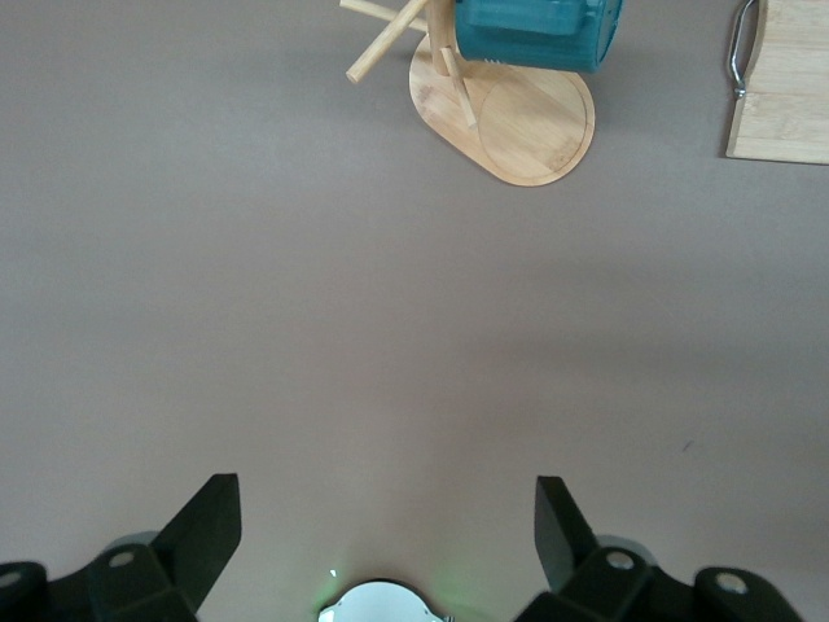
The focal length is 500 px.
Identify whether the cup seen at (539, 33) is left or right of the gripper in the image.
Should be right.
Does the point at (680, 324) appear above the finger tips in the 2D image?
Yes.
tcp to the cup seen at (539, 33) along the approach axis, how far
The cup seen at (539, 33): 0.170 m.
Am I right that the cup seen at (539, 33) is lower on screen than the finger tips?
No.
